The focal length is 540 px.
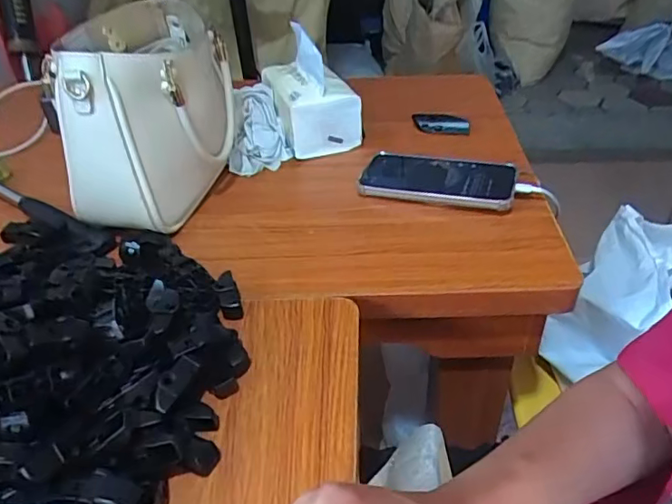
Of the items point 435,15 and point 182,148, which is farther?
point 435,15

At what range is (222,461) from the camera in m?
0.360

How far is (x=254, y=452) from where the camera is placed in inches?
14.26

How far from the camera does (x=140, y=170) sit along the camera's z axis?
50.3 cm

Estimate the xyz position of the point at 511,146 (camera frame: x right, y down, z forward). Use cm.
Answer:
(22.2, -13.4, 66.9)

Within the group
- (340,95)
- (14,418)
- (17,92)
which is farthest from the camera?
(17,92)

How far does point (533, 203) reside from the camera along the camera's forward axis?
56.0cm

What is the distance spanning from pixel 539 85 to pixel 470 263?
1.785 m

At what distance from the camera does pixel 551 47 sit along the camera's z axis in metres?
2.053

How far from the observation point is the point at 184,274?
1.598 feet

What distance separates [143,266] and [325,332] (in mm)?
177

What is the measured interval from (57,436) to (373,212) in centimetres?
34.7

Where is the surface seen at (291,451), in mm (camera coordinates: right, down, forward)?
(-29, 133, 362)

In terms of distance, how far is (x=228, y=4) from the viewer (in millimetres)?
1351

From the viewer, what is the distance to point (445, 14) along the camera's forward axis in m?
1.466

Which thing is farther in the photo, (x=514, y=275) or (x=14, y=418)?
(x=514, y=275)

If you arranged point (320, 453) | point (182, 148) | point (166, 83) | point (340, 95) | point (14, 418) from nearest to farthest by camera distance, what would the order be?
point (14, 418) < point (320, 453) < point (166, 83) < point (182, 148) < point (340, 95)

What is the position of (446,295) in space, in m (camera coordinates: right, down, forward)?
(0.098, 0.039, 0.470)

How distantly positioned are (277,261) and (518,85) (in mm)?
1794

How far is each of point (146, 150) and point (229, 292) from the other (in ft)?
0.601

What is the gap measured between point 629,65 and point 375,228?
1.818 meters

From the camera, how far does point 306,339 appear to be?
1.420ft

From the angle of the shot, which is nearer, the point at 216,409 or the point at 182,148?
the point at 216,409
